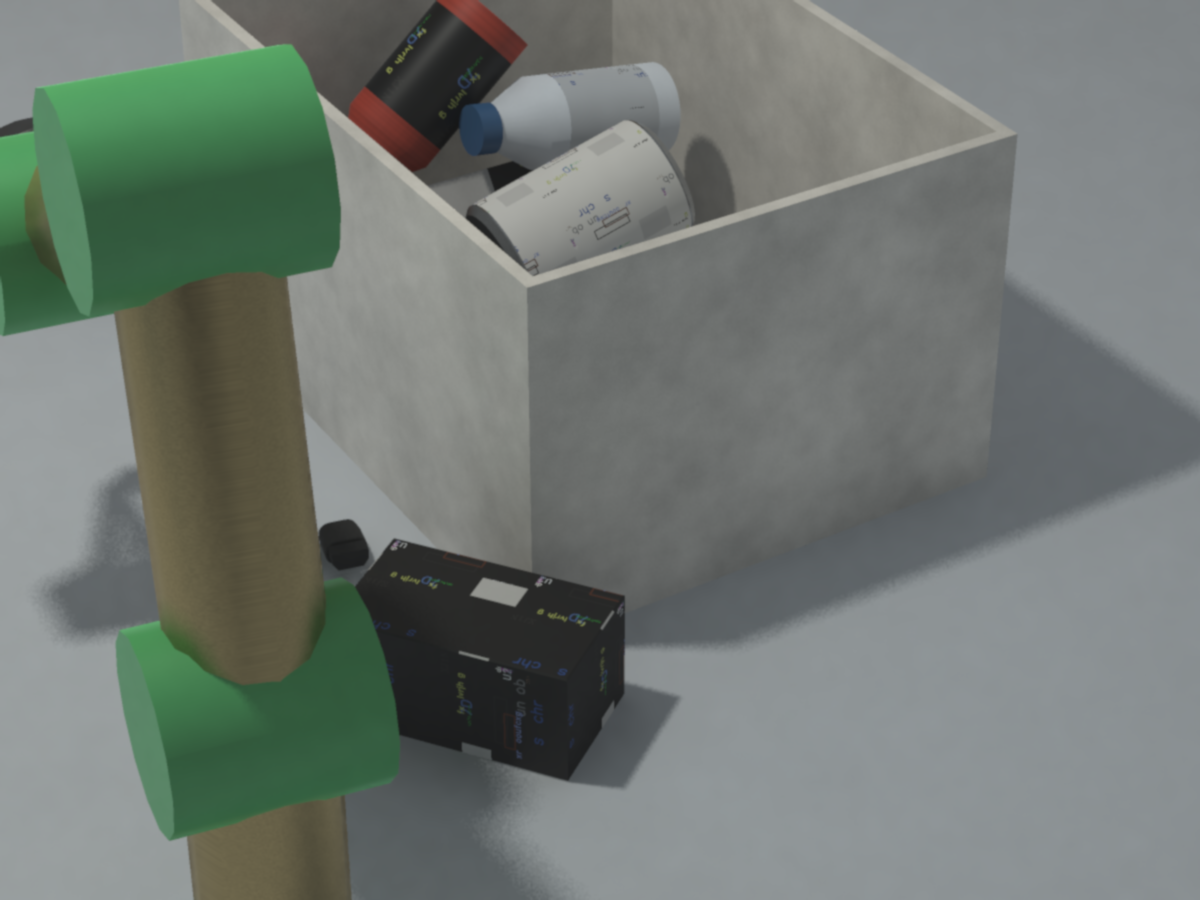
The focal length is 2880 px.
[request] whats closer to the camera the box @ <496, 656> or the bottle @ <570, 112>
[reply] The box
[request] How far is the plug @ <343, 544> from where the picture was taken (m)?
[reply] 1.57 meters
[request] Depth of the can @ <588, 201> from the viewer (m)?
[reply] 1.57 meters
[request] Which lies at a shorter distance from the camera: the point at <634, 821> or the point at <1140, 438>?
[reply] The point at <634, 821>
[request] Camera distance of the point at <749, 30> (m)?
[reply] 1.70 meters
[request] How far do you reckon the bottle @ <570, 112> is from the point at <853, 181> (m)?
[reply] 0.26 meters
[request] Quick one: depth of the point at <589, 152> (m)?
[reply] 1.58 meters
